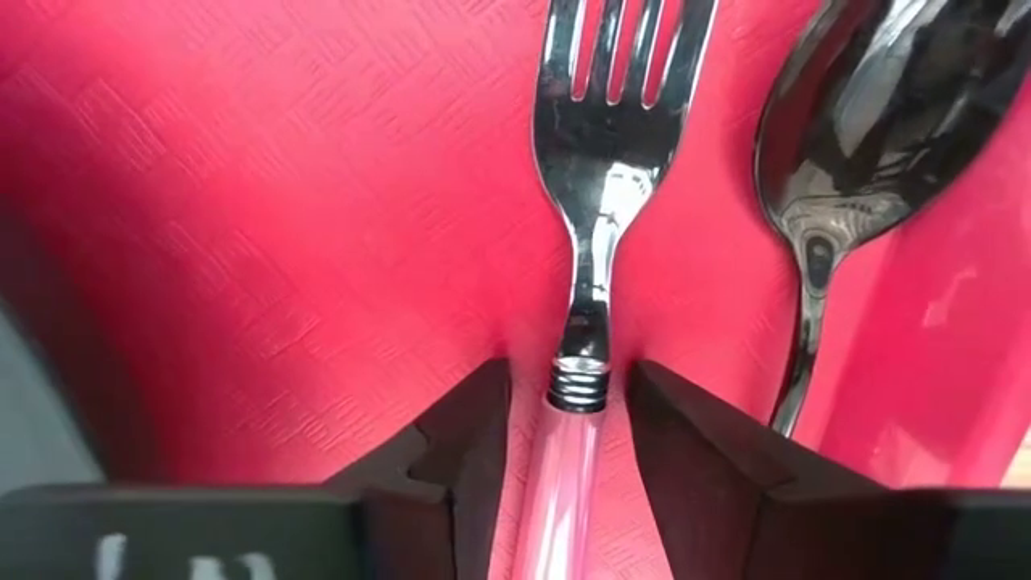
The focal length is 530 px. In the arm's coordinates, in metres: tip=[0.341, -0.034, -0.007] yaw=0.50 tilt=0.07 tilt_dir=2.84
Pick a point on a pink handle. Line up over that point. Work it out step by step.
Pink handle: pixel (563, 482)
Where the gripper would land: (568, 383)
Gap right in the image ≈ -0.002 m
Gap up in the image ≈ -0.012 m
Image right, in the arm's axes = (cos(yaw), sin(yaw)) = (cos(0.50), sin(0.50)) = (0.878, 0.479)
Image up, in the arm's axes = (-sin(yaw), cos(yaw)) = (-0.479, 0.878)
Move = gap right * image right + gap up * image up = -0.002 * (0.878, 0.479) + (-0.012) * (-0.479, 0.878) = (0.004, -0.011) m
New position = tip + move = (0.341, -0.034) + (0.004, -0.011) = (0.345, -0.045) m
Distance to move = sqrt(0.004^2 + (-0.011)^2) = 0.012 m
Lined up before moving (within 0.02 m)? 0.012 < 0.02, so yes
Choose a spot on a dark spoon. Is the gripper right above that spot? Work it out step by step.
Dark spoon: pixel (852, 145)
Where the gripper would land: (568, 383)
Gap right in the image ≈ 0.044 m
Gap up in the image ≈ 0.048 m
Image right, in the arm's axes = (cos(yaw), sin(yaw)) = (cos(0.50), sin(0.50)) = (0.878, 0.479)
Image up, in the arm's axes = (-sin(yaw), cos(yaw)) = (-0.479, 0.878)
Move = gap right * image right + gap up * image up = 0.044 * (0.878, 0.479) + 0.048 * (-0.479, 0.878) = (0.016, 0.063) m
New position = tip + move = (0.341, -0.034) + (0.016, 0.063) = (0.357, 0.029) m
Distance to move = sqrt(0.016^2 + 0.063^2) = 0.065 m
Lined up (within 0.02 m)? 0.065 >= 0.02, so no
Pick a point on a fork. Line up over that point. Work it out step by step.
Fork: pixel (604, 192)
Where the gripper would land: (568, 383)
Gap right in the image ≈ 0.004 m
Gap up in the image ≈ 0.040 m
Image right, in the arm's axes = (cos(yaw), sin(yaw)) = (cos(0.50), sin(0.50)) = (0.878, 0.479)
Image up, in the arm's axes = (-sin(yaw), cos(yaw)) = (-0.479, 0.878)
Move = gap right * image right + gap up * image up = 0.004 * (0.878, 0.479) + 0.040 * (-0.479, 0.878) = (-0.016, 0.037) m
New position = tip + move = (0.341, -0.034) + (-0.016, 0.037) = (0.325, 0.003) m
Distance to move = sqrt((-0.016)^2 + 0.037^2) = 0.040 m
Lined up before moving (within 0.02 m)? 0.040 >= 0.02, so no
